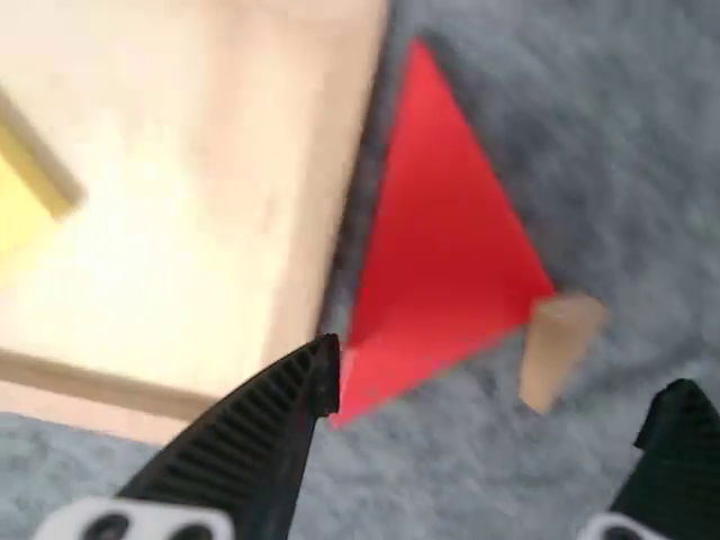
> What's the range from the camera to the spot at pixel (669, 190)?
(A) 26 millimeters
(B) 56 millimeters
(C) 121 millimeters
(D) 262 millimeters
C
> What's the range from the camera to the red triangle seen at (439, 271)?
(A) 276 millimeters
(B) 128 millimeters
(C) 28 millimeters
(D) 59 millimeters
B
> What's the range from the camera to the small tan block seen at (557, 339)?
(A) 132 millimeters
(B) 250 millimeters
A
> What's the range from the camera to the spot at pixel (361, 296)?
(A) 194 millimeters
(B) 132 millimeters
B
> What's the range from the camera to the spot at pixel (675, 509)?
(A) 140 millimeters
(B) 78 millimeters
B
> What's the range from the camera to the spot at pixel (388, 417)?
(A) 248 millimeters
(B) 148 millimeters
B
